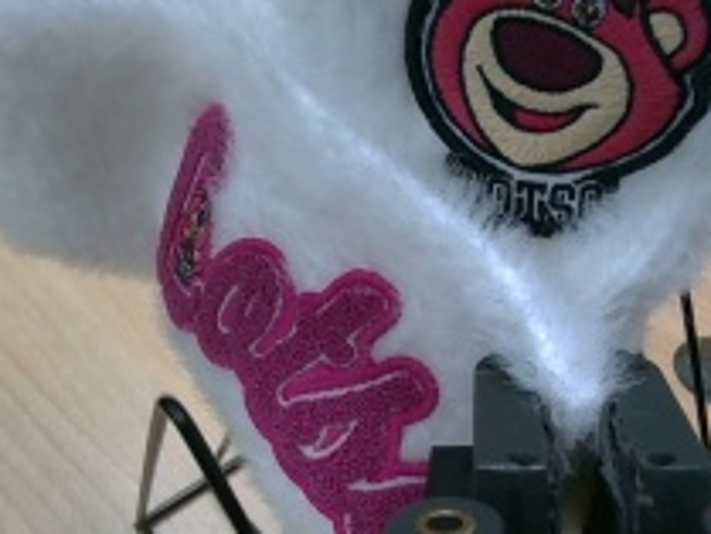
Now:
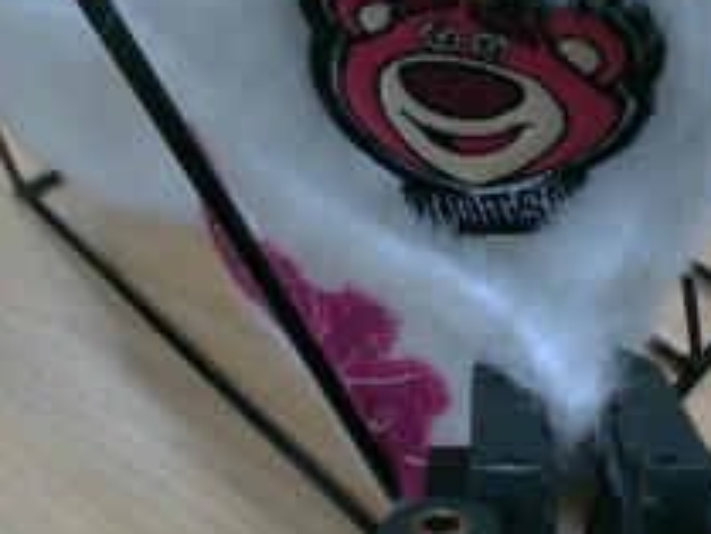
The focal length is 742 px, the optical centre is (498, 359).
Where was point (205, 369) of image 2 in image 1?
out of view
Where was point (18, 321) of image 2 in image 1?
out of view
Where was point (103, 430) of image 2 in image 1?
out of view
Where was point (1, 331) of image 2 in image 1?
out of view
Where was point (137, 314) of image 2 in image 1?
out of view
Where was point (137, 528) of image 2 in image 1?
out of view
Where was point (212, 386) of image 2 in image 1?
out of view
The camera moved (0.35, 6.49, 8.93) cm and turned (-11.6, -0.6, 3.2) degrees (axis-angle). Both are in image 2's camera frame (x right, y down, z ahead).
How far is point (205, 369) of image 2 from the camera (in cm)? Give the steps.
Match in image 1: out of view, so can't triangulate
Estimated depth ≈ 20.1 cm
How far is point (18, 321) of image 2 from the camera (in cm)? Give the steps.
Match in image 1: out of view, so can't triangulate
Estimated depth ≈ 20.6 cm
